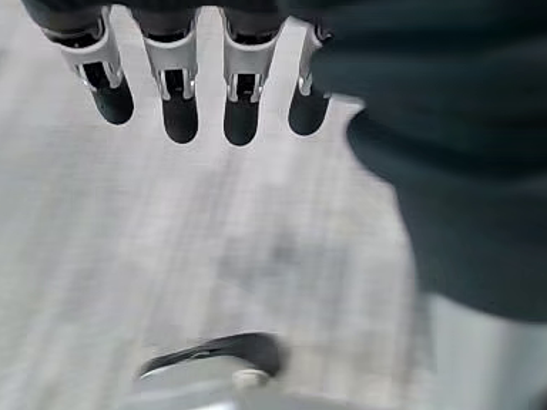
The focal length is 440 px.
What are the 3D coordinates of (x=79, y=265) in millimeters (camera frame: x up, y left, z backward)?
(-76, 244, -536)

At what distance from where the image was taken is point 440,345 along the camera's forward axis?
0.090 m

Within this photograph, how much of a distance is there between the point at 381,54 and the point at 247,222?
53.6 cm

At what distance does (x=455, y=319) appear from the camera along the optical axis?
0.268 feet

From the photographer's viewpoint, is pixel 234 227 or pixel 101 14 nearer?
pixel 101 14

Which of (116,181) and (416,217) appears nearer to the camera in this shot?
(416,217)

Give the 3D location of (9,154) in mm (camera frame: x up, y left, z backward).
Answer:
(68, 357, -564)

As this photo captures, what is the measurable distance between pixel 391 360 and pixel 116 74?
1.732ft

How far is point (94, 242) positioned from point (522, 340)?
0.544 metres

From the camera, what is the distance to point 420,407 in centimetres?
56.9

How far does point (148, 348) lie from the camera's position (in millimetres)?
522

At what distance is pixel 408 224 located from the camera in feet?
0.256

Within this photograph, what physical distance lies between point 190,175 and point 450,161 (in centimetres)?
55.4

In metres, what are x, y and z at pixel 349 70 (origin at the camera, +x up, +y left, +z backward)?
(0.020, -0.011, -0.068)

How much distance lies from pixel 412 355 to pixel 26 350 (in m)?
0.467

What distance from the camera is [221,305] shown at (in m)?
0.556

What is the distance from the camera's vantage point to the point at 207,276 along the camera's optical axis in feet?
1.846

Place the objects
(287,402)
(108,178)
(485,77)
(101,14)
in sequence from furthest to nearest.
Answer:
(108,178)
(287,402)
(101,14)
(485,77)

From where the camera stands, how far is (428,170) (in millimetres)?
67

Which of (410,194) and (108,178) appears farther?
(108,178)

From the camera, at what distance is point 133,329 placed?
526 millimetres

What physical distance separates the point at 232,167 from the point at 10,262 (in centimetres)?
31.1

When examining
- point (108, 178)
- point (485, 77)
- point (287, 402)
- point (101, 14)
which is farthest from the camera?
point (108, 178)
